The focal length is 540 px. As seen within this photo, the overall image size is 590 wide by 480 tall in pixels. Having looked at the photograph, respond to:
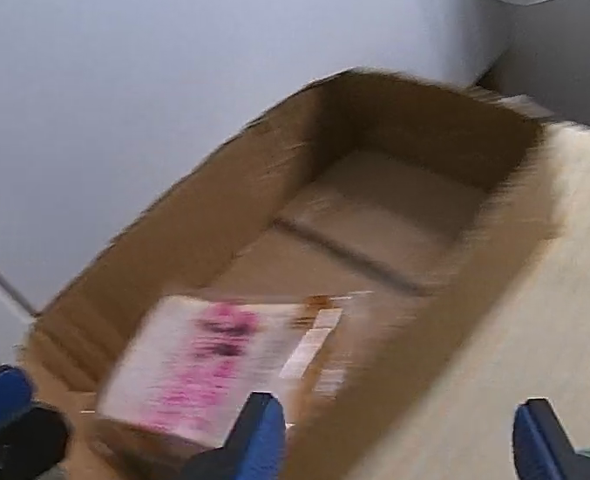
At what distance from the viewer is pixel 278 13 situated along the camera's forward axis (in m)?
0.41

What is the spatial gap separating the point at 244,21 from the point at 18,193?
205mm

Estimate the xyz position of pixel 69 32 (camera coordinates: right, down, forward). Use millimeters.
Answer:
(-145, -128, 299)

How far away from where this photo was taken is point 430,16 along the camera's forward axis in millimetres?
533

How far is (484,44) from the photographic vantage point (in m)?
0.62

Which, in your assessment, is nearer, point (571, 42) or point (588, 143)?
point (588, 143)

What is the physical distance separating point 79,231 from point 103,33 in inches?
5.12

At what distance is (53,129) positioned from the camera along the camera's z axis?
0.31 meters

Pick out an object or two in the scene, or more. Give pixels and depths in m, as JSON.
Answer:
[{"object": "box", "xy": [460, 332], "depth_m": 0.230}, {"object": "bread slice", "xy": [198, 374], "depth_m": 0.236}]

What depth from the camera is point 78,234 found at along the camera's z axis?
0.34 metres

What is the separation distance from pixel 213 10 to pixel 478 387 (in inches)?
12.16

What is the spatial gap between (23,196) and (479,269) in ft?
0.89

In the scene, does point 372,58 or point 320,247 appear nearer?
point 320,247

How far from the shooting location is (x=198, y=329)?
0.26 m

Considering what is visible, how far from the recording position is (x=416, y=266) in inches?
10.94

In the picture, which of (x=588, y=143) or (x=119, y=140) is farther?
(x=119, y=140)

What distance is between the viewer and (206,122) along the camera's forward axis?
394mm

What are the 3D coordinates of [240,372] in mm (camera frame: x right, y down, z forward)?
(-25, 57, 230)
